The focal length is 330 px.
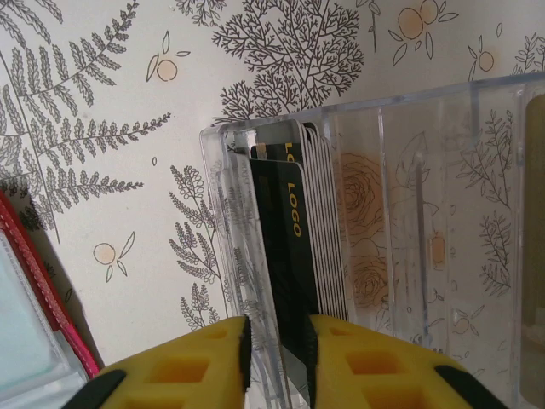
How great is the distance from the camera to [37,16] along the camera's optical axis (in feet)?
0.359

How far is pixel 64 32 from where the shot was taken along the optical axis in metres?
0.112

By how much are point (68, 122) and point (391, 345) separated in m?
0.124

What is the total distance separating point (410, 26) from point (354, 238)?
94 mm

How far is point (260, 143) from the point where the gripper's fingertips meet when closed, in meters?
0.053

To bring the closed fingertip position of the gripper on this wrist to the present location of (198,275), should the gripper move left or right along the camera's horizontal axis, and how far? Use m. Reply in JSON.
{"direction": "left", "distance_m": 0.033}

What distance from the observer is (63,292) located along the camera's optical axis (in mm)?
127

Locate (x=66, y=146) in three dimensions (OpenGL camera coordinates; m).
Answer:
(-0.075, 0.021, -0.118)

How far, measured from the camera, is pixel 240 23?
0.124 m

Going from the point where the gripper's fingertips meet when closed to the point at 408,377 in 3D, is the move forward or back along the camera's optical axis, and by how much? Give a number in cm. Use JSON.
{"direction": "back", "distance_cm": 3.3}

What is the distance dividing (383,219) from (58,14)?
5.82 inches

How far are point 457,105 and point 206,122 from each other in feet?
0.372

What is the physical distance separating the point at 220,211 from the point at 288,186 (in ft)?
0.187

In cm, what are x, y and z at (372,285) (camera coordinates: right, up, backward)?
(4.6, -3.9, -15.8)

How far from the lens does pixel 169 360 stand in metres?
0.069

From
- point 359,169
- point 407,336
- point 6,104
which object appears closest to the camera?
point 6,104

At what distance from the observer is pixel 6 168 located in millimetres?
115

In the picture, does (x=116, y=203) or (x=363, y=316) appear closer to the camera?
(x=116, y=203)

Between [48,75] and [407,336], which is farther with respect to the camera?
[407,336]

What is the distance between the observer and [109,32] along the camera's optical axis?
0.377 ft

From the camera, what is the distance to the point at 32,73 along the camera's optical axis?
0.367 ft

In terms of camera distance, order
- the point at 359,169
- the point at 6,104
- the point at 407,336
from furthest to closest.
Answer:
the point at 407,336, the point at 359,169, the point at 6,104

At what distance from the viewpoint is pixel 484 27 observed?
0.482 ft

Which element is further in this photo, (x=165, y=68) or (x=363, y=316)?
(x=363, y=316)

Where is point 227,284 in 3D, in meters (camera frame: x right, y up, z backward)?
(-0.020, -0.034, -0.142)

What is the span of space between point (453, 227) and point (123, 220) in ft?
0.494

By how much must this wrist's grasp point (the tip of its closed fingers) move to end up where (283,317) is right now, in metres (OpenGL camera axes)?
(0.002, 0.001, -0.009)
